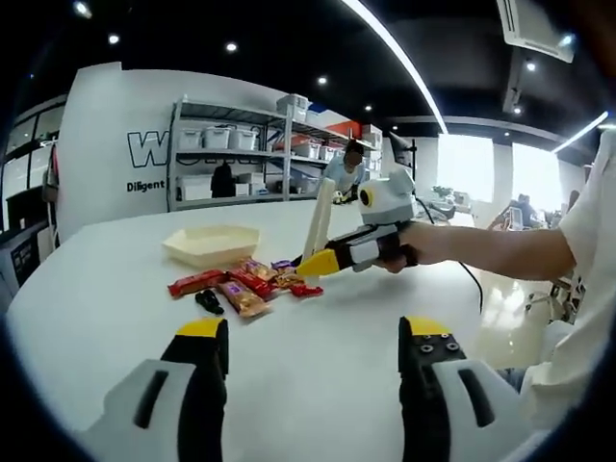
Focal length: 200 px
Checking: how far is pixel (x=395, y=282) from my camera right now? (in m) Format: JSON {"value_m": 0.291}
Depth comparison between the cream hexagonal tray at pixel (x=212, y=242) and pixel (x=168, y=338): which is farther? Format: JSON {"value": "cream hexagonal tray at pixel (x=212, y=242)"}
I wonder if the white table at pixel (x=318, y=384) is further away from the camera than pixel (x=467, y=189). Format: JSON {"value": false}
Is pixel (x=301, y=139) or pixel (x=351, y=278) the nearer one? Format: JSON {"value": "pixel (x=351, y=278)"}
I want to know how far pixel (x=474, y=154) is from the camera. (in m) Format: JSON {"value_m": 3.502}
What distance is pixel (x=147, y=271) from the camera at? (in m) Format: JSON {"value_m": 0.263}
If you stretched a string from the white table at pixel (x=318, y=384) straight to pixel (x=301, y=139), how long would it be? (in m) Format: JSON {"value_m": 3.576}
